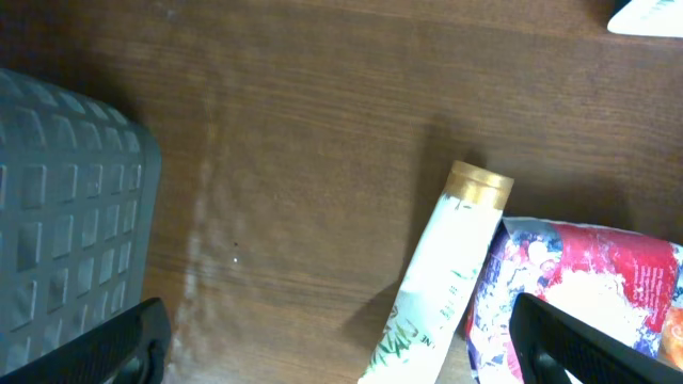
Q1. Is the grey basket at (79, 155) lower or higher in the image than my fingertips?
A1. higher

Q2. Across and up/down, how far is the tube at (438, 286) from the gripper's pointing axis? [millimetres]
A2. 77 millimetres to the right and 117 millimetres down

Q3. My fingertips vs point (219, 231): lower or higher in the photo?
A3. lower

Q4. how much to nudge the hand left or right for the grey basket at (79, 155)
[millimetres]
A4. 169 millimetres to the left

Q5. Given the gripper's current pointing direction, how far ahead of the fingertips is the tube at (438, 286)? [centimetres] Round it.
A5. 15 centimetres

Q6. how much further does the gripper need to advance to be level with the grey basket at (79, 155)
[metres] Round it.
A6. 0.14 metres

